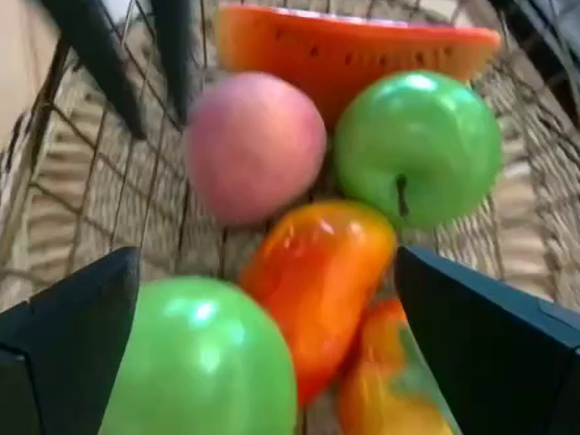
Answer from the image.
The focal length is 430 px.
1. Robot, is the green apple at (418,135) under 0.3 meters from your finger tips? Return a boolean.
true
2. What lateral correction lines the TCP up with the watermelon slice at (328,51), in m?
0.033 meters right
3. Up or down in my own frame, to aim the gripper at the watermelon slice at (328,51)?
up
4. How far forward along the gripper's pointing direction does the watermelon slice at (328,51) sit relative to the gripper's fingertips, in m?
0.126 meters
